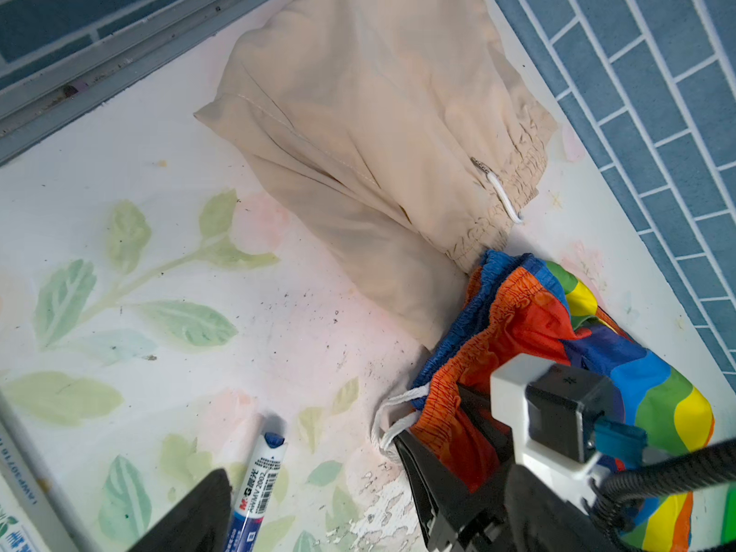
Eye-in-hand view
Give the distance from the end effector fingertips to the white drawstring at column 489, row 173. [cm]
Approx. 27.1 cm.

